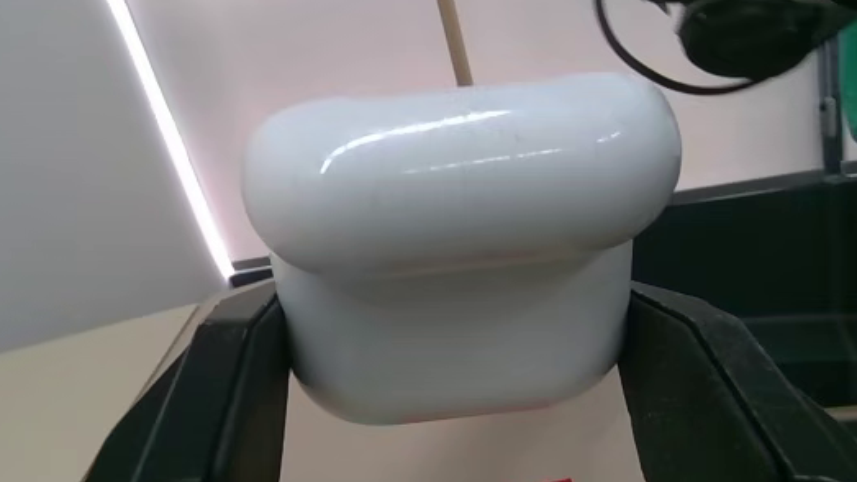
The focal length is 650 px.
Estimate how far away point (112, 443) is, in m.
0.063
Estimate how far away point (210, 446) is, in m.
0.062
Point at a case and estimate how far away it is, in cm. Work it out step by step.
Pixel: (461, 268)
Edge pixels: (274, 270), (634, 235)
Span in the image = sqrt((634 - 274)^2 + (270 - 235)^2) = 362 px
Physical span: about 4.4 cm
Distance from the camera = focal length * physical span / span in the image = 650 * 4.4 / 362 = 7.9 cm
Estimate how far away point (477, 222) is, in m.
0.070
